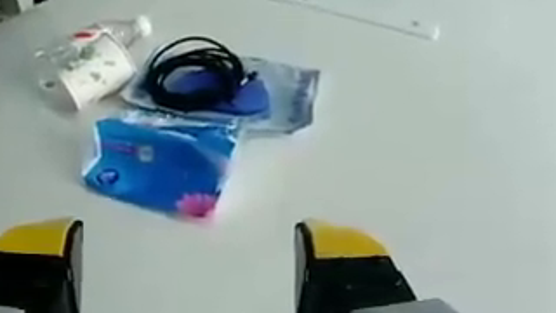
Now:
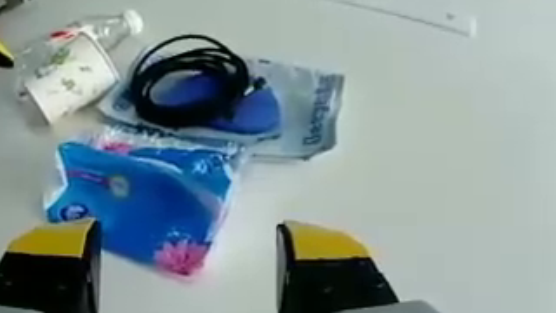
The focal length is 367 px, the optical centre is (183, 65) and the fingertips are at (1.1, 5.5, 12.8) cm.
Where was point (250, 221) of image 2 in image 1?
[250, 179]
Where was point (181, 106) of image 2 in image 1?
[189, 94]
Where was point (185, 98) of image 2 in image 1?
[192, 87]
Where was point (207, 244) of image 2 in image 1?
[217, 193]
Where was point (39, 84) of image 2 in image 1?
[70, 75]
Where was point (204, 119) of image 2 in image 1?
[208, 104]
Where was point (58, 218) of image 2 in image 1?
[94, 181]
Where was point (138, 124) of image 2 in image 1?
[154, 108]
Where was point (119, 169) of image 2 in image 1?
[145, 140]
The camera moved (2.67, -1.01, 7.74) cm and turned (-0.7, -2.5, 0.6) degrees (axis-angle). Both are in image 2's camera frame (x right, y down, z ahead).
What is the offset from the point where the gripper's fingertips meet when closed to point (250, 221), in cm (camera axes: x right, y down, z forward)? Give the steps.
Match in image 1: (250, 179)
Lens distortion: too large to triangulate
Depth by eye ≈ 23.2 cm
Right of the camera ≈ 4.5 cm
Down from the camera ≈ 10.7 cm
From the fingertips = (right, down, depth) - fingertips = (4.5, 10.7, 23.2) - (1.1, 5.5, 12.8) = (3.4, 5.2, 10.4) cm
Between the fingers? no
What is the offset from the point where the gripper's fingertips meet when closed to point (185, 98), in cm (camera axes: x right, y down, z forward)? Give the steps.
Match in image 1: (192, 87)
Lens distortion: small
Without the rotation = (192, 87) rotated by (0.7, 2.5, -0.6) degrees = (208, 82)
Shift in x = 208 - 185 = 23 px
Pixels from centre = 208 - 183 = 25 px
Depth = (focal length × move right - pixels from centre × move ahead) / shift = (367 × 2.67 - 25 × 7.74) / 23 = (979.89 - 193.5) / 23 = 786.39 / 23 = 34.2 cm
Right of the camera = (x - centre x) × depth / focal length = (185 - 183) × 34.2 / 367 = 0.2 cm
Down from the camera = (y - centre y) × depth / focal length = (98 - 65) × 34.2 / 367 = 3.1 cm
From the fingertips = (right, down, depth) - fingertips = (0.2, 3.1, 34.2) - (1.1, 5.5, 12.8) = (-0.9, -2.4, 21.4) cm
Between the fingers? no
